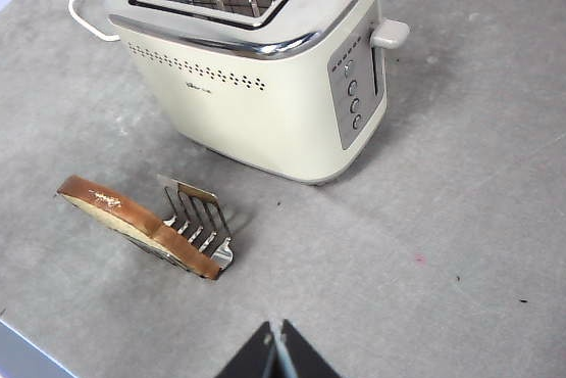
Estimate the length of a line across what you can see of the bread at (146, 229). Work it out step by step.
Actual span: about 16.4 cm
Edge pixels: (65, 180), (218, 273)
Span in pixels = sqrt((218 - 65)^2 + (273 - 180)^2) = 179 px
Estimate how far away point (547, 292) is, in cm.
38.0
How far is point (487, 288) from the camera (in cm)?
39.4
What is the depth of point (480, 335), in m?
0.377
